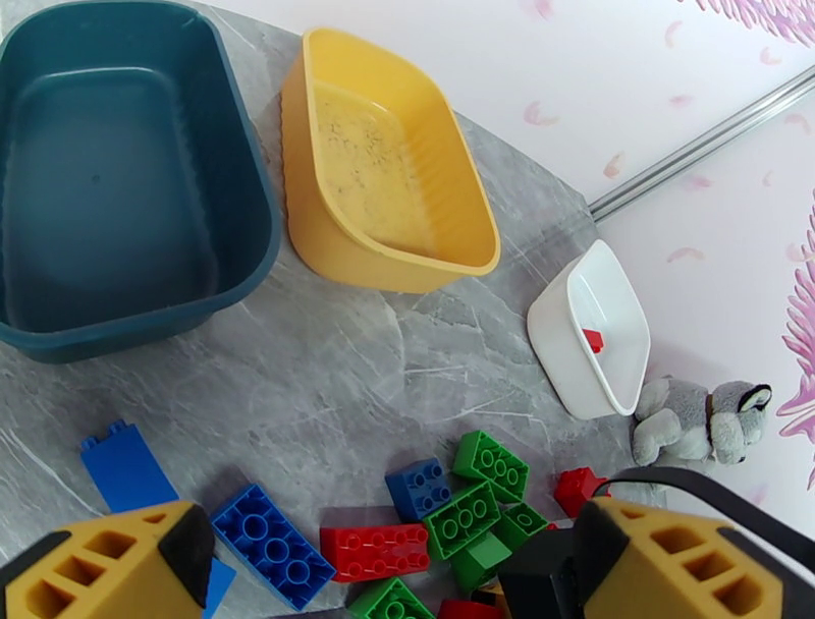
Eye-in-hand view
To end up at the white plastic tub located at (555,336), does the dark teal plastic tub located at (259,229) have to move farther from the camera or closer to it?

farther

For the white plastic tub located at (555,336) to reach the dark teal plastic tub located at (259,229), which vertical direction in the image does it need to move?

up

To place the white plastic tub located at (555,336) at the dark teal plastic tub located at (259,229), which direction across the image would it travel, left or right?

left

